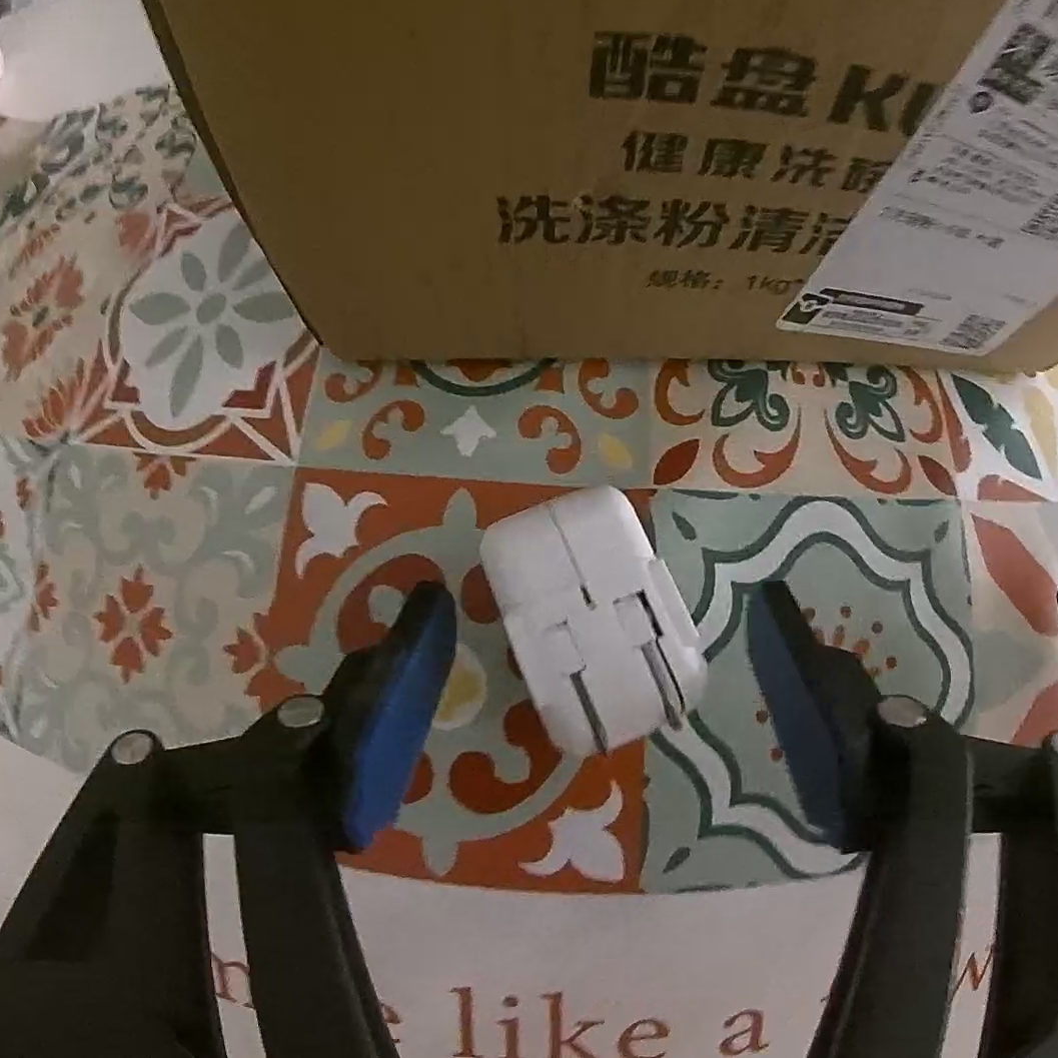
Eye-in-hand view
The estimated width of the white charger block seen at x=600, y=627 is 2.9 centimeters.
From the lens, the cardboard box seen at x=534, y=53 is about 7.7 centimeters away.
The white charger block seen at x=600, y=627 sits 9.8 centimeters from the camera.
